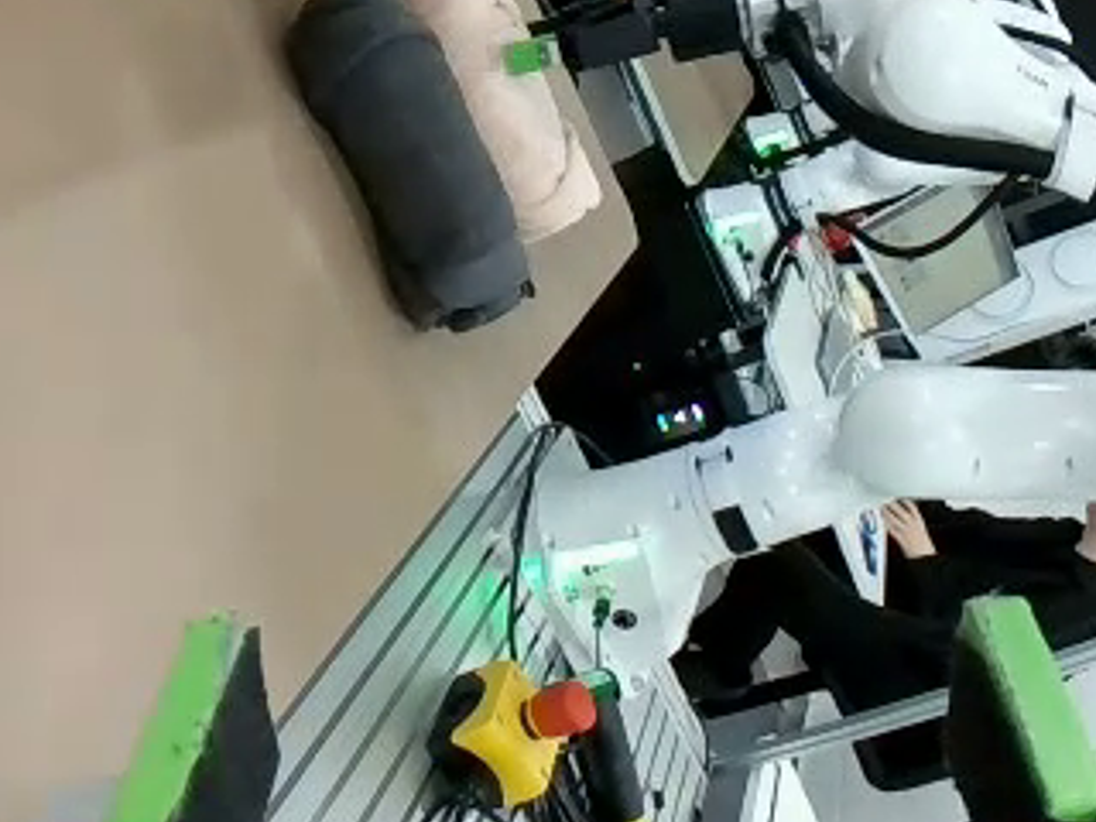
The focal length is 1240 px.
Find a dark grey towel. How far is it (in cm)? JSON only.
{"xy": [371, 73], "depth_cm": 65.7}
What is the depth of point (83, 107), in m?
0.492
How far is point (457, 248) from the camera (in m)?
0.671
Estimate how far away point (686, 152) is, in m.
2.135
